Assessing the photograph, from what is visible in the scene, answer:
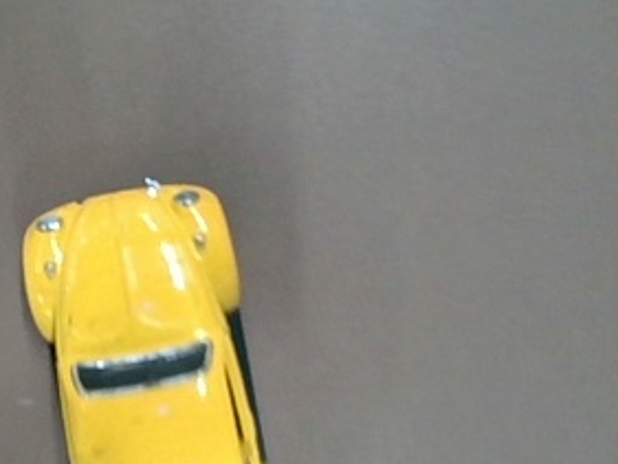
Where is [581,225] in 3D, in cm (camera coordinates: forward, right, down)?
(22.2, 6.5, -0.1)

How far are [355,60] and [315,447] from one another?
95 millimetres

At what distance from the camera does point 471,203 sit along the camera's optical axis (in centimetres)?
21.7

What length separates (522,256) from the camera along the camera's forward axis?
0.721 feet

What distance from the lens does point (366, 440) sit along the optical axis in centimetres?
21.5

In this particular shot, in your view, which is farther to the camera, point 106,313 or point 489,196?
point 489,196

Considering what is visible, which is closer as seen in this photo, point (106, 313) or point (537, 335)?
point (106, 313)

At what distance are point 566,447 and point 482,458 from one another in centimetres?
2.1

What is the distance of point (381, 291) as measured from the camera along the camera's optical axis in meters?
0.21

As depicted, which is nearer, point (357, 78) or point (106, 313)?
point (106, 313)

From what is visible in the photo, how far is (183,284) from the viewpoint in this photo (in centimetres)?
17.5

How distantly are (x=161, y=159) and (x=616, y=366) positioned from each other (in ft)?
0.40

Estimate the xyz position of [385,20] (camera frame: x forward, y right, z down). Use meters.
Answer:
(0.212, 0.018, -0.051)

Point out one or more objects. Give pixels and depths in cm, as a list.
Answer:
- car [152, 412]: 16.7 cm

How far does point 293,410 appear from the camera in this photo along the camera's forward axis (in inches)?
8.35

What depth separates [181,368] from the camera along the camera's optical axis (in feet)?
0.55

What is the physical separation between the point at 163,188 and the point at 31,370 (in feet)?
0.19

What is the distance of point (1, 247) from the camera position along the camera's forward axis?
199 millimetres
